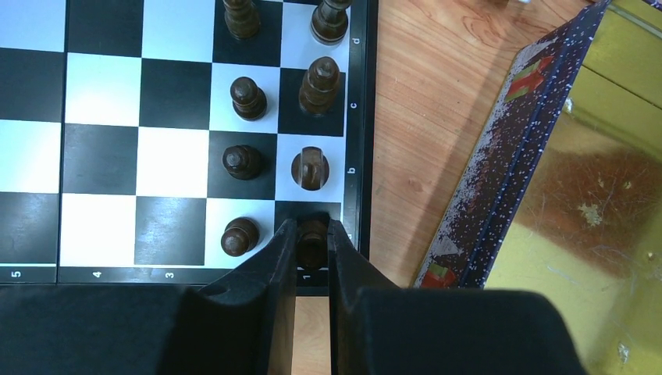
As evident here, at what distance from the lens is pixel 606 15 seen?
0.151m

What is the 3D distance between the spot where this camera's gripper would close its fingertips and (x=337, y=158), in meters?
0.036

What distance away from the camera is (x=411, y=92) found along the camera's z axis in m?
0.184

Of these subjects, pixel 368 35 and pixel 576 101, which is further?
pixel 576 101

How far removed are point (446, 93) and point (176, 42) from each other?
0.460ft

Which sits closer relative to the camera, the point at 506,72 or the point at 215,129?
the point at 215,129

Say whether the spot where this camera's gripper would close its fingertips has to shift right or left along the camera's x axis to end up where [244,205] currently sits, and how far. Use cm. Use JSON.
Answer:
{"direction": "left", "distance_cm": 3.3}

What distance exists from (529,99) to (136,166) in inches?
7.22

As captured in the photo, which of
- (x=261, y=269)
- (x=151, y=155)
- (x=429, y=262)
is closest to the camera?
(x=261, y=269)

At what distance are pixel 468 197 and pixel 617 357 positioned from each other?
0.450 ft

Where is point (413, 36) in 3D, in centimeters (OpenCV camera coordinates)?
(4.7, -8.2, 18.4)

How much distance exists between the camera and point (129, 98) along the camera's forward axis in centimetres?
15.2

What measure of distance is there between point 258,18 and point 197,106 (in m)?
0.049

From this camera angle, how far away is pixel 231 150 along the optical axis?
13.9cm

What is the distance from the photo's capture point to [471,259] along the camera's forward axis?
140 mm

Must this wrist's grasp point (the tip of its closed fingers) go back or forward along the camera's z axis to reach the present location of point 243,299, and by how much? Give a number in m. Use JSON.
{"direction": "back", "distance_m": 0.086}

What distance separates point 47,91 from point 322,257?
0.142 m

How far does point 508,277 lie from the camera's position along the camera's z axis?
184 mm

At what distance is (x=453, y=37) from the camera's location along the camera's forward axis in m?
0.187

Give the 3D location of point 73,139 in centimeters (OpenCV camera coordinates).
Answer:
(-11.4, -2.1, 14.9)

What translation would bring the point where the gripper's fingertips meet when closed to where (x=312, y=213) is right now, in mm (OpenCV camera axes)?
(-1, -6, 12)

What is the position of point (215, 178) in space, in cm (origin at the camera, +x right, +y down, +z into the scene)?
(-5.2, -0.3, 15.6)

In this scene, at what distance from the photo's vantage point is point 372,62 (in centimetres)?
16.5

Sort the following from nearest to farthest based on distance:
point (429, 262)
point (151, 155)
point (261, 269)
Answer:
point (261, 269)
point (151, 155)
point (429, 262)

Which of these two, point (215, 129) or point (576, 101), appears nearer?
point (215, 129)

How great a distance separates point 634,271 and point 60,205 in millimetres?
304

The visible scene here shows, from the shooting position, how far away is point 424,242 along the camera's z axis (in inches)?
7.25
